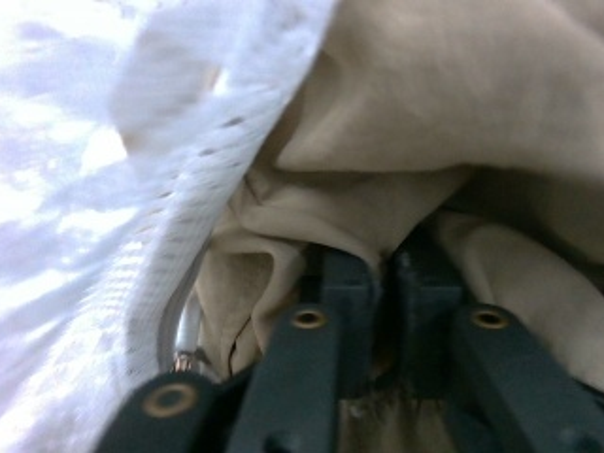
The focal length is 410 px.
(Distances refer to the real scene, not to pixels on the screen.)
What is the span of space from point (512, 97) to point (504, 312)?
0.036 m

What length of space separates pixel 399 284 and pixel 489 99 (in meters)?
0.038

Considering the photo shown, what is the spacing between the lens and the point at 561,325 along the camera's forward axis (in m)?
0.073

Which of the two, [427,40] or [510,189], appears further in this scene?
[510,189]

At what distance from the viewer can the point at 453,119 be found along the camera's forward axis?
6.5 cm

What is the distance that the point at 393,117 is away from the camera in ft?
0.222

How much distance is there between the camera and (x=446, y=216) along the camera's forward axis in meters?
0.091

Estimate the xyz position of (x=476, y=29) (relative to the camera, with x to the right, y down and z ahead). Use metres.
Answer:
(0.026, -0.029, 0.059)

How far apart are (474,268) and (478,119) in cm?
3.2

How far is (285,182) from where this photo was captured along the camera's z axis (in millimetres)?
87

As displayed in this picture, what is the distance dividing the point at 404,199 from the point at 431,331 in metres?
0.027

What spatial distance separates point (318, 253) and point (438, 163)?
33 mm

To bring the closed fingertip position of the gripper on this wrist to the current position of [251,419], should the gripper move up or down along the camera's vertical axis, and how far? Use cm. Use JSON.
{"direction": "down", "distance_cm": 1.8}

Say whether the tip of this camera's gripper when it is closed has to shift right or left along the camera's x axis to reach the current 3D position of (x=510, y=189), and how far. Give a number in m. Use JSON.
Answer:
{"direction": "right", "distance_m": 0.023}

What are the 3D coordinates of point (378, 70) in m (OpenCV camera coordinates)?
(0.012, -0.025, 0.065)

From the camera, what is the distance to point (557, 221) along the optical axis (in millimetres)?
79

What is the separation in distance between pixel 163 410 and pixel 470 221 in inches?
2.73

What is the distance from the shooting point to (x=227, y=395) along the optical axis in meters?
0.064

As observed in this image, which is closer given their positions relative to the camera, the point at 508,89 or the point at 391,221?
the point at 508,89

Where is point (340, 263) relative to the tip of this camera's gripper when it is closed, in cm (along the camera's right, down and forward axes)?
(-1.2, 0.1, -2.6)

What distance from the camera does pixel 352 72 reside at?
0.069 m

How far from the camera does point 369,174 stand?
0.084 m

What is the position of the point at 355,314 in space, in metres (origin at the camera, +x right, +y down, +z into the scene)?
(0.010, 0.017, 0.078)

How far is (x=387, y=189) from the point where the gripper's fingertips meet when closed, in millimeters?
31
